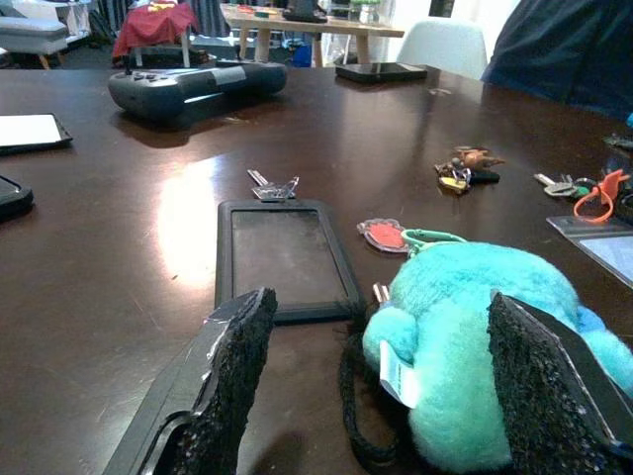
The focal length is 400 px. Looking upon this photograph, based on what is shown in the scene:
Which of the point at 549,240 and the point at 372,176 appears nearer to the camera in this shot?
the point at 549,240

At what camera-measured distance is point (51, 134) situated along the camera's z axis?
1.050ft

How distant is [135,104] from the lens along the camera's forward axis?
14.43 inches

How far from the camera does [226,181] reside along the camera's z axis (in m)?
0.28

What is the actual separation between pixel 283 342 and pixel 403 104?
45.5 centimetres

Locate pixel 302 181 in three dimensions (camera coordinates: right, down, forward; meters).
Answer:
(-0.016, -0.038, 0.295)

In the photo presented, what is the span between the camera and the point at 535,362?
84mm

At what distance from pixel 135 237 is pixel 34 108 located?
0.28 m

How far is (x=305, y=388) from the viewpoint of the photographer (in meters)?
0.15

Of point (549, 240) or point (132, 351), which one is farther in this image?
point (549, 240)

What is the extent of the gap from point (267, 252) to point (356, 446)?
0.11m

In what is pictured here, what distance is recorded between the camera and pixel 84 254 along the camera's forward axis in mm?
199

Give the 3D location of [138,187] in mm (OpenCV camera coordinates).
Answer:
(-123, -31, 265)

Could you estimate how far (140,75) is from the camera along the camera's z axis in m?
0.38

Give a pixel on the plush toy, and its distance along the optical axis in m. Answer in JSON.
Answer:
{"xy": [475, 337], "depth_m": 0.121}

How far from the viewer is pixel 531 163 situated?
1.236 ft

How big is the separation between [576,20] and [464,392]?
0.81 m

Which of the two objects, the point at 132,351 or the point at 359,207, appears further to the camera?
the point at 359,207
